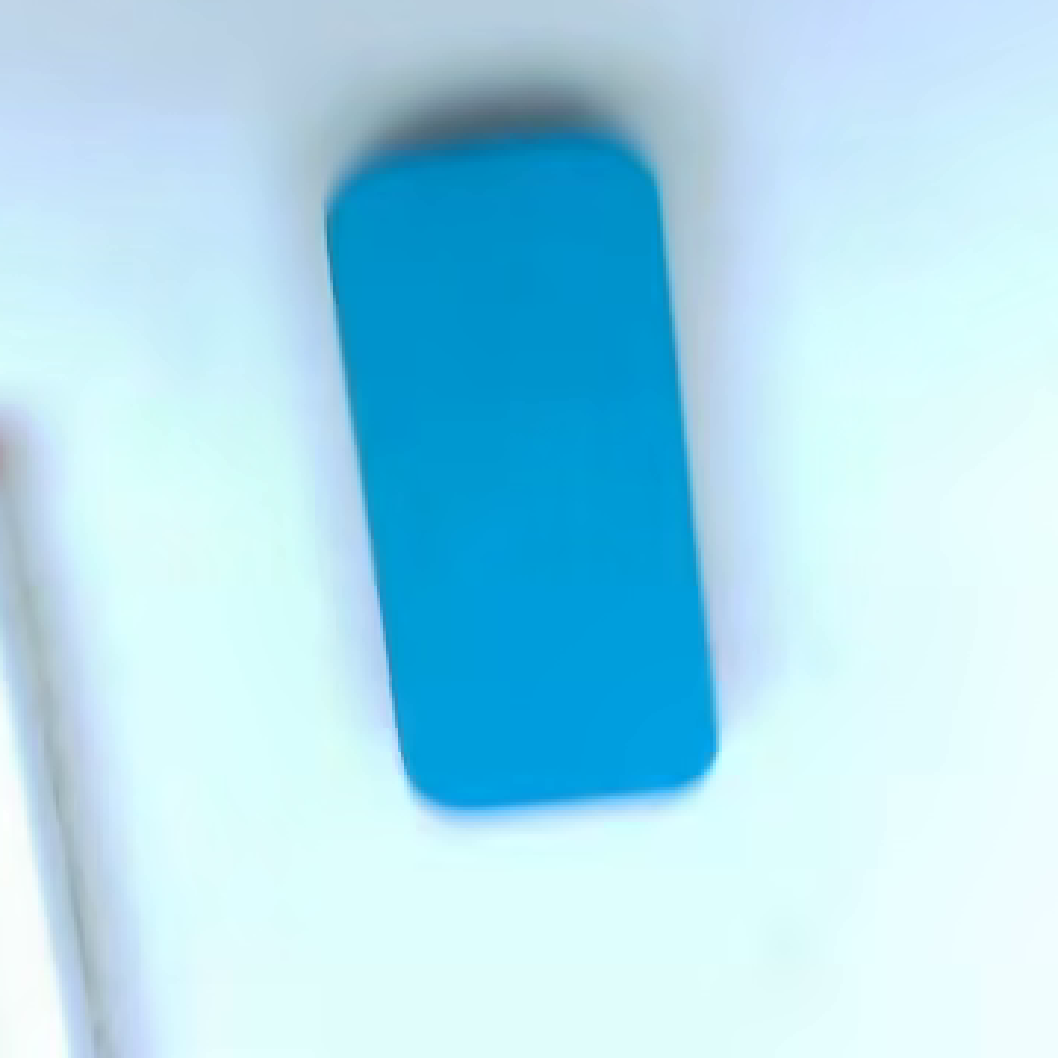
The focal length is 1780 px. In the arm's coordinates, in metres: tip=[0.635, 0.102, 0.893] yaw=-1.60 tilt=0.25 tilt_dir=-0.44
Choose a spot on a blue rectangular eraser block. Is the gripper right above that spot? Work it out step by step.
Blue rectangular eraser block: at (517, 478)
Where the gripper would land: (451, 400)
Offset right in the picture: about 0.009 m
Offset up in the picture: about -0.012 m
Picture right, in the arm's axes = (cos(yaw), sin(yaw)) = (cos(-1.60), sin(-1.60)) = (-0.029, -1.000)
Picture up, in the arm's axes = (-sin(yaw), cos(yaw)) = (1.000, -0.029)
Move = offset right * picture right + offset up * picture up = 0.009 * (-0.029, -1.000) + (-0.012) * (1.000, -0.029) = (-0.012, -0.009) m
Goal = tip + move = (0.635, 0.102) + (-0.012, -0.009) = (0.623, 0.093) m
Distance to move = sqrt((-0.012)^2 + (-0.009)^2) = 0.015 m
Lined up (within 0.02 m)? 0.015 < 0.02, so yes
